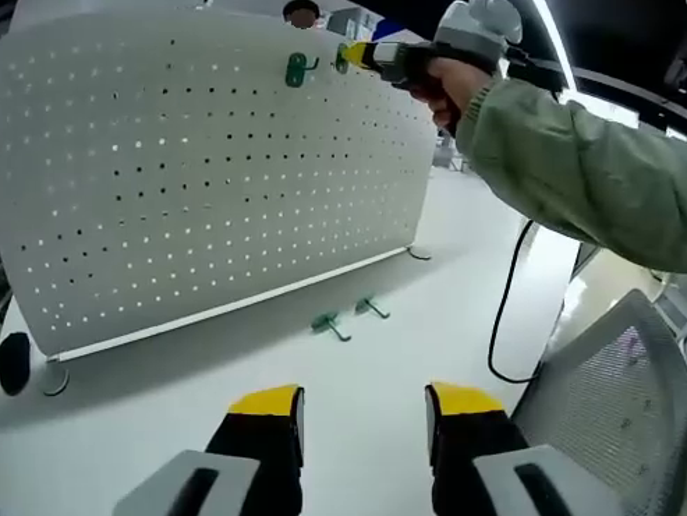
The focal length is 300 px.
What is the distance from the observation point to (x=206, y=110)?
0.256 m

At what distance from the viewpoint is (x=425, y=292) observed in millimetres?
493

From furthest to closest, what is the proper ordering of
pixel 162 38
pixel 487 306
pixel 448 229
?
pixel 448 229, pixel 487 306, pixel 162 38

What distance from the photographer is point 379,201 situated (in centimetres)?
50.9

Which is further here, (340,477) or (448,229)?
(448,229)

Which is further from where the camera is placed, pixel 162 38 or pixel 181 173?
pixel 181 173

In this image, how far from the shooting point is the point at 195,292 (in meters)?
0.339

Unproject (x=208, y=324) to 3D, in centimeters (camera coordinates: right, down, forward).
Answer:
(-17.9, 8.8, 35.4)

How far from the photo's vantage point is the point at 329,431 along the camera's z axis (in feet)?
0.811

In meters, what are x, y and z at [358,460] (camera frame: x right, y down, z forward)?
(0.011, 0.183, 0.220)

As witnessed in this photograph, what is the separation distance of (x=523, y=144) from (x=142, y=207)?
35.3cm

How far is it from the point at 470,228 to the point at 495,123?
72.1 centimetres

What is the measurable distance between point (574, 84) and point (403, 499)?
577.9 cm

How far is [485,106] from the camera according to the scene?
7.33 inches

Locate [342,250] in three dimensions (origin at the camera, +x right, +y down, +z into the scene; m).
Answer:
(-0.002, -0.013, 0.498)

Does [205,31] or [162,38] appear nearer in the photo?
[162,38]

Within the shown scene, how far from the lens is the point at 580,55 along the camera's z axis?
8.214 ft

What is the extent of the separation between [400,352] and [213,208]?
286 millimetres

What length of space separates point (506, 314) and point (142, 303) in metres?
0.549

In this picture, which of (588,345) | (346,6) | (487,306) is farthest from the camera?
(346,6)

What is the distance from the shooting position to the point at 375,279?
20.19 inches

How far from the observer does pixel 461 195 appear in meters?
1.276

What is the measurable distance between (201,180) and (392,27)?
14.373 feet
